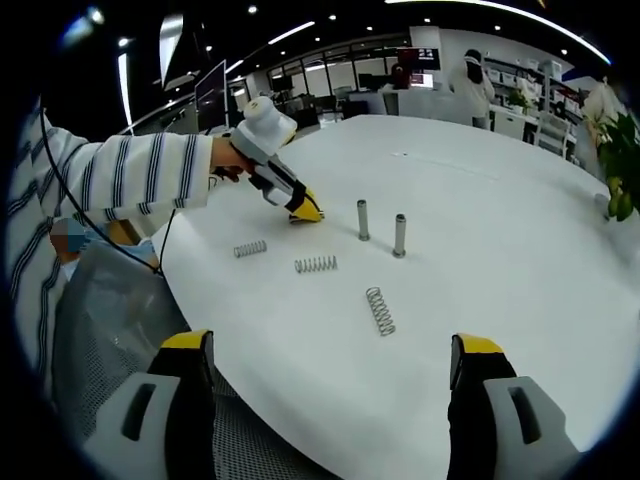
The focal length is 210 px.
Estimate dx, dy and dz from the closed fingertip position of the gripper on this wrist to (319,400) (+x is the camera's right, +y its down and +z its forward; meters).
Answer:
(-0.011, 0.077, 0.026)

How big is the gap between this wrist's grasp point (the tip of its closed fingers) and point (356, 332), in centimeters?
8.0

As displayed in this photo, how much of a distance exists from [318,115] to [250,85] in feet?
7.584

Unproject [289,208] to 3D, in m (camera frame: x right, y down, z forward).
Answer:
(-0.056, -0.053, 0.302)

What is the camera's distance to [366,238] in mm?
291

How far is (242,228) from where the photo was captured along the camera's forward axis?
374 millimetres

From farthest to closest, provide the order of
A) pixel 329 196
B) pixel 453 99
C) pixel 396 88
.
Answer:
pixel 396 88 > pixel 453 99 > pixel 329 196

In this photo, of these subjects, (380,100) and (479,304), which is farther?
(380,100)

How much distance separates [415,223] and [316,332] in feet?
0.690

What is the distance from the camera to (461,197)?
13.00 inches

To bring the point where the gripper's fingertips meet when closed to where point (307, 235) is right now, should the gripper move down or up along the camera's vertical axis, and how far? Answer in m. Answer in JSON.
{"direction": "up", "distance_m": 0.076}

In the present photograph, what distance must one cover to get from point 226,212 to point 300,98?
204.06 inches

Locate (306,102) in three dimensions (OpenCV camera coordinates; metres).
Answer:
(-0.524, -3.485, 4.348)

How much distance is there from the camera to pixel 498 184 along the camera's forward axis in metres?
0.346

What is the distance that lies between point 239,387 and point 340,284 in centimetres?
16.4

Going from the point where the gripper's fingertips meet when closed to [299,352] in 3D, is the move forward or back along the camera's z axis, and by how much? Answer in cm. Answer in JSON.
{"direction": "forward", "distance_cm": 6.5}

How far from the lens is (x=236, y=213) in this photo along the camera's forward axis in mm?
426

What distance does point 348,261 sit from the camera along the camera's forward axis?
10.63 inches

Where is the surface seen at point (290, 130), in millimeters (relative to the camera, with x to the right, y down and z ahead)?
(-48, -146, 240)

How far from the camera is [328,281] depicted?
0.825 feet

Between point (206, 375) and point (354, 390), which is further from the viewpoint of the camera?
point (354, 390)

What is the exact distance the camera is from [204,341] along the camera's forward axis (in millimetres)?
80

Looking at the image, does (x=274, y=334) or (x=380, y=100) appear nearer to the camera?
(x=274, y=334)

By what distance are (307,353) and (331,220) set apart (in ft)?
0.694

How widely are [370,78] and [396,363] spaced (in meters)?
5.703

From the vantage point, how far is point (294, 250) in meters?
0.304

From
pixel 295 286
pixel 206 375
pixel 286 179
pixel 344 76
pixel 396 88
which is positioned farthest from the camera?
pixel 344 76
